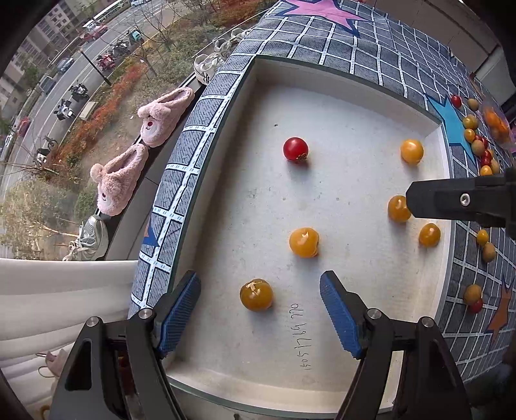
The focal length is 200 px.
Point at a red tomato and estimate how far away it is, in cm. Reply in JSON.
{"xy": [294, 148], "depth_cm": 14.3}
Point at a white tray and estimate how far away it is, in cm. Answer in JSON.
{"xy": [237, 358], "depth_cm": 13.6}
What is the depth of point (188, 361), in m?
0.136
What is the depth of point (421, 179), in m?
0.152
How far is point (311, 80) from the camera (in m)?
0.160
